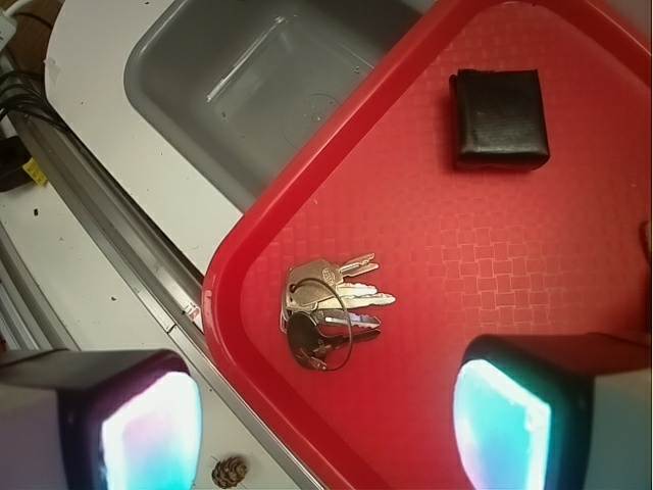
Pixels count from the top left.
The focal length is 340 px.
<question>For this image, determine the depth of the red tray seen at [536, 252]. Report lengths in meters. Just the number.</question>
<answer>0.174</answer>
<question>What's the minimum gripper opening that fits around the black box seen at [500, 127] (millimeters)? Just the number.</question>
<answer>43</answer>
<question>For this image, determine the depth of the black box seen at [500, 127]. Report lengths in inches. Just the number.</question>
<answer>6.4</answer>
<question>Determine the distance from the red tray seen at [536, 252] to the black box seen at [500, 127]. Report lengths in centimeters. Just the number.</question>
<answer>6.9</answer>
